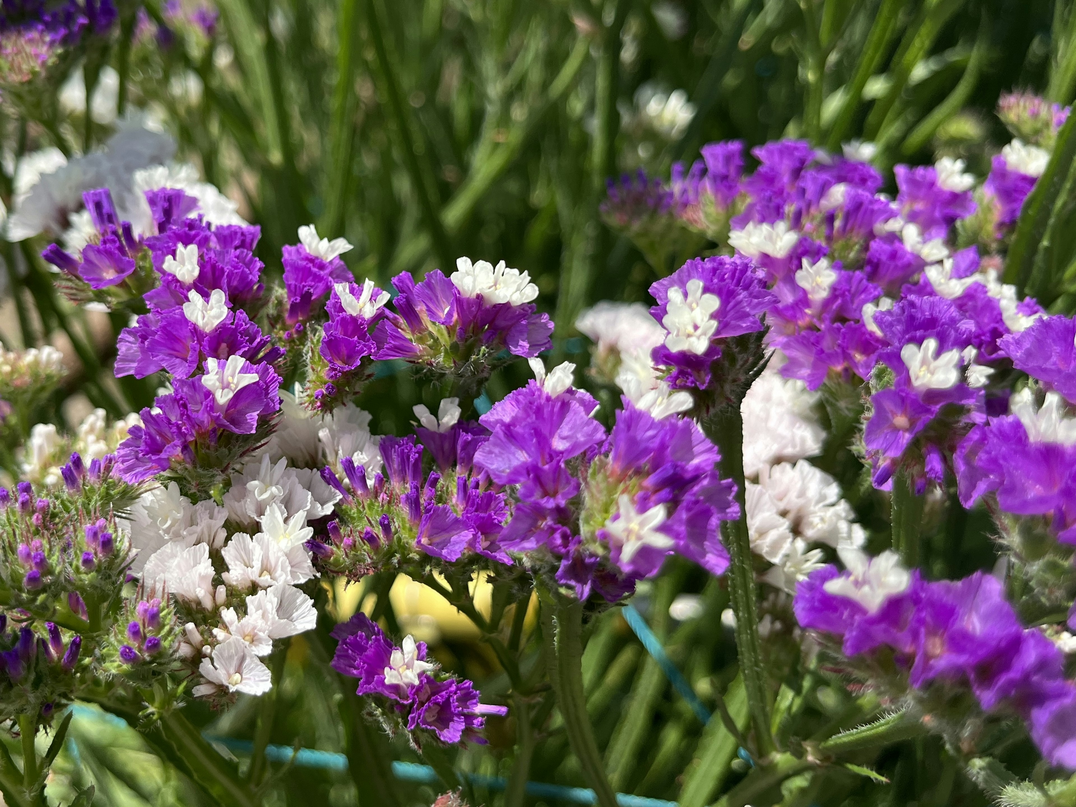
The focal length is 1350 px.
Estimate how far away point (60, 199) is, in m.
0.45
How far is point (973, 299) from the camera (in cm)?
35.8
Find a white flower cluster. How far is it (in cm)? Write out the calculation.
Pixel: (790, 482)
Endpoints: (775, 357), (805, 577)
Size in pixels = √((805 - 775)² + (577 - 357)²) = 222 px
Actual size ≈ 6.4 cm
Distance from the camera = focal length · actual size / size in pixels = 1350 · 6.4 / 222 = 38.9 cm
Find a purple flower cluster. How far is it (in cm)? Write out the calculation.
Pixel: (604, 489)
Endpoints: (481, 422), (726, 555)
Size in pixels = √((726 - 481)² + (555 - 422)²) = 279 px
Actual size ≈ 6.2 cm
Distance from the camera = focal length · actual size / size in pixels = 1350 · 6.2 / 279 = 30.0 cm
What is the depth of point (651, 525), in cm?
28.9
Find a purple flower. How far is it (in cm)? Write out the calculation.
Pixel: (706, 313)
Endpoints: (669, 382), (746, 258)
Size in pixels = √((746 - 669)² + (382 - 258)²) = 146 px
Actual size ≈ 3.5 cm
Distance from the camera = focal length · actual size / size in pixels = 1350 · 3.5 / 146 = 32.4 cm
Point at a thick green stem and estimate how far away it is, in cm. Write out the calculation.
Pixel: (741, 572)
Endpoints: (722, 408), (764, 753)
Size in pixels = √((764 - 722)² + (753 - 408)²) = 348 px
Actual size ≈ 8.9 cm
Distance from the camera = focal length · actual size / size in pixels = 1350 · 8.9 / 348 = 34.5 cm
